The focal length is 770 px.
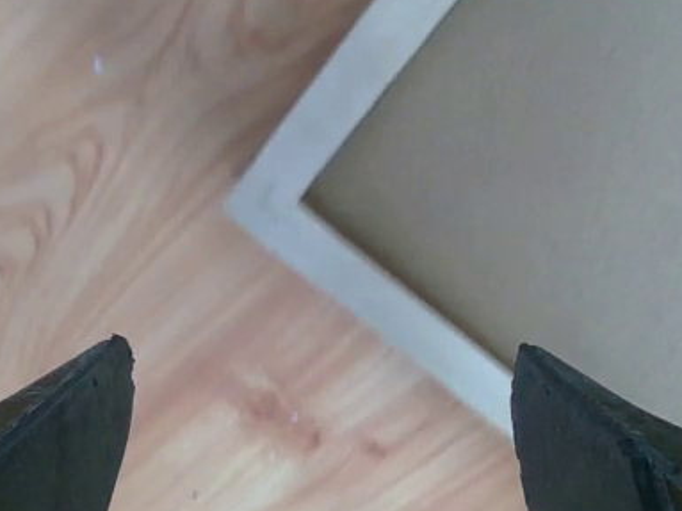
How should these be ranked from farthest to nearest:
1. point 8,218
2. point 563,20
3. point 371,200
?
point 8,218
point 371,200
point 563,20

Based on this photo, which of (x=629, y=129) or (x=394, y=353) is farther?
(x=394, y=353)

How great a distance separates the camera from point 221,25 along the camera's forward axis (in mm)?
203

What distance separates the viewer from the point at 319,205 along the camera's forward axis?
21.2 centimetres

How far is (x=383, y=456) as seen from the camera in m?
0.24

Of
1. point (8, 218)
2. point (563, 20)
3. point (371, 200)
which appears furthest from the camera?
point (8, 218)

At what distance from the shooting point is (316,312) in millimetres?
228

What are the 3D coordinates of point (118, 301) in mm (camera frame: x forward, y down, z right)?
(237, 14, -69)

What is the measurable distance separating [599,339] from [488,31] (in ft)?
0.30

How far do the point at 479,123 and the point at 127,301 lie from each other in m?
0.12

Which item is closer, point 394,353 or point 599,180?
point 599,180

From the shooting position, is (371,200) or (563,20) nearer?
(563,20)

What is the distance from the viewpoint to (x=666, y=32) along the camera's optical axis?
0.615 ft

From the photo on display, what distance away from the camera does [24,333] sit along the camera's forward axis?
0.808 feet

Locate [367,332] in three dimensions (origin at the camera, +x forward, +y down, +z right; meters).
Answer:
(0.227, 0.023, 0.008)

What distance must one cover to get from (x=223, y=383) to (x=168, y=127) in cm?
8.1

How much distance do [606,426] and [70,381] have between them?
7.7 cm

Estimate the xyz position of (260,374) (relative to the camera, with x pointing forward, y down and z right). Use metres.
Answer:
(0.238, 0.037, -0.025)

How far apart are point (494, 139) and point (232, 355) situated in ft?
0.33

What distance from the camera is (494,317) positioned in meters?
0.22

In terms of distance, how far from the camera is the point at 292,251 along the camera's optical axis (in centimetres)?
21.4

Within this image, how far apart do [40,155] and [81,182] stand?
0.01 m

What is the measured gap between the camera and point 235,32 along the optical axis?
0.20m
